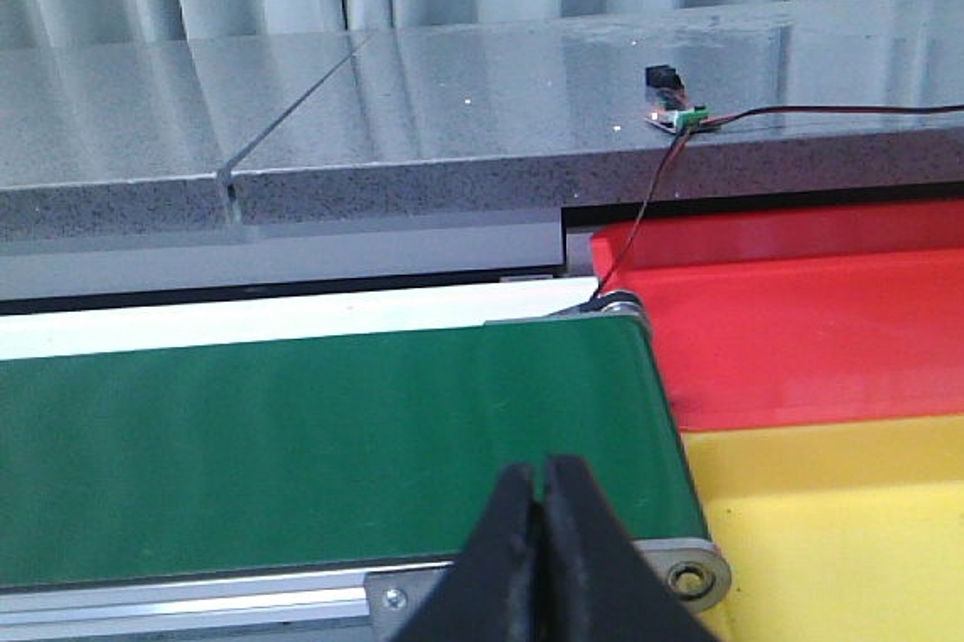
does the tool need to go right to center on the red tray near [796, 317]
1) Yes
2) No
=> 1
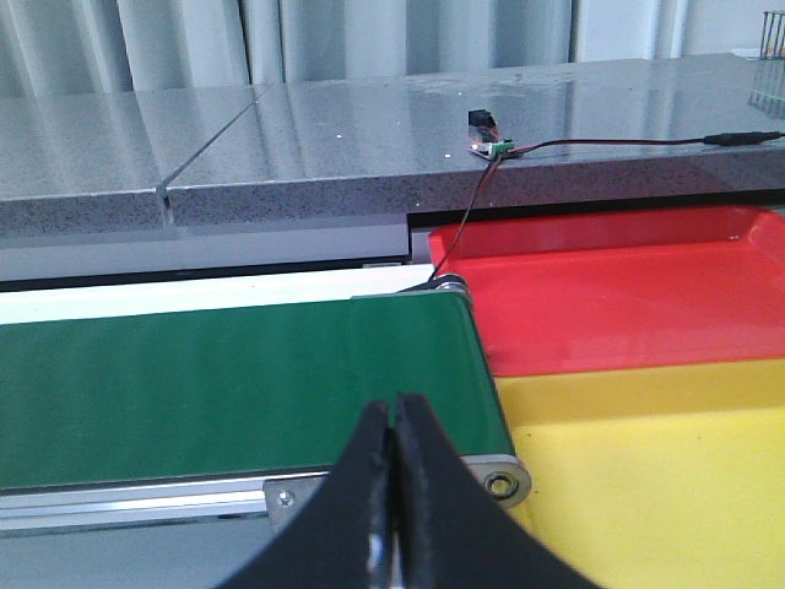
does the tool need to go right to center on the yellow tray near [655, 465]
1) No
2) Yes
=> 2
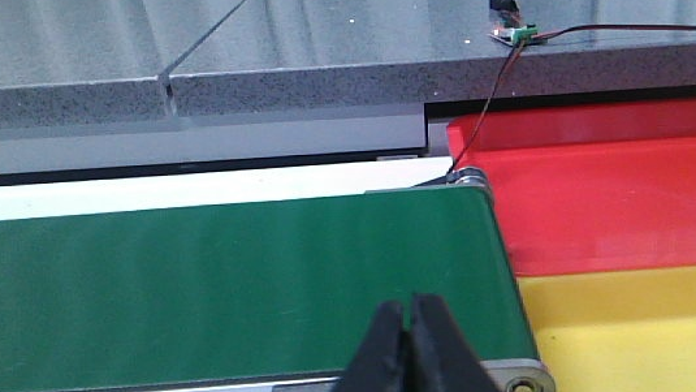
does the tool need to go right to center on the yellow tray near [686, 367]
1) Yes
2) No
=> 1
